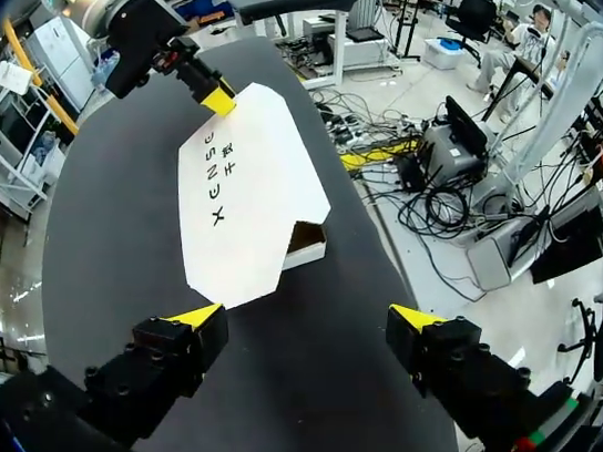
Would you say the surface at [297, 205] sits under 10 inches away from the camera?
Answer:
yes
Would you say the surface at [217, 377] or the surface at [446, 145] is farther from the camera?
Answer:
the surface at [446, 145]
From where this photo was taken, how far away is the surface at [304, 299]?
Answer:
9.3 inches
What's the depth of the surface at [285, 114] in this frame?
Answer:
9.0 inches
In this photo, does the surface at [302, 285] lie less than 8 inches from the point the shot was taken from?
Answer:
no
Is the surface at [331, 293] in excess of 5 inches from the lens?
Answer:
yes
